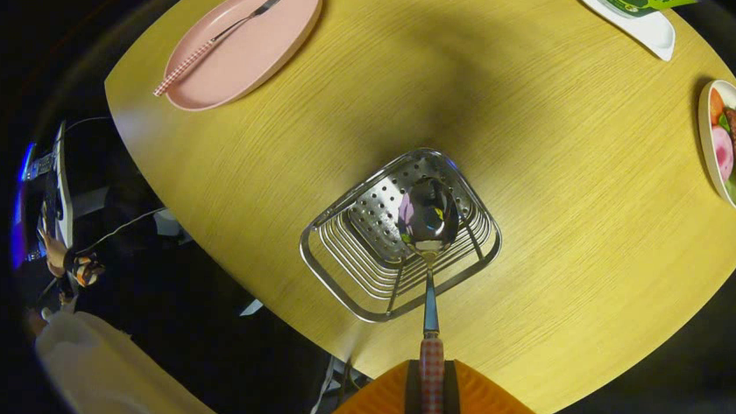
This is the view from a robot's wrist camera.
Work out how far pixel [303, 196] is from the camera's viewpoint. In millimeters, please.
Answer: 257 millimeters
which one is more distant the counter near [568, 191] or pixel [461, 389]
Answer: The counter near [568, 191]
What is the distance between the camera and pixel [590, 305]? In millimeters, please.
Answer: 211 millimeters
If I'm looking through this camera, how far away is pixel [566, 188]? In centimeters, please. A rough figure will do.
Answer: 20 centimeters
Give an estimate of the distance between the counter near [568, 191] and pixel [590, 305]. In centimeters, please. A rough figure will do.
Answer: 14 centimeters
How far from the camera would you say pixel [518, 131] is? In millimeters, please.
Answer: 208 millimeters
